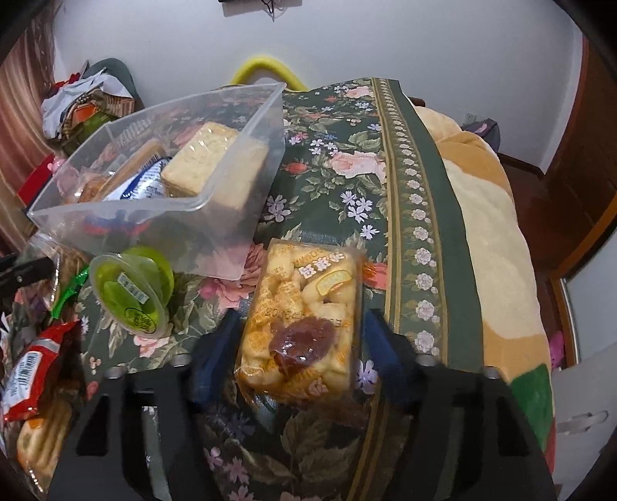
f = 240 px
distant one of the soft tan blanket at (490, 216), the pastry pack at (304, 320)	soft tan blanket
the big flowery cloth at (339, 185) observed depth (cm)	18.6
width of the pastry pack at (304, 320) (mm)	46
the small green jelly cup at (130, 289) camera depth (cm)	9.8
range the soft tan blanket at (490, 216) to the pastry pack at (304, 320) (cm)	18.9
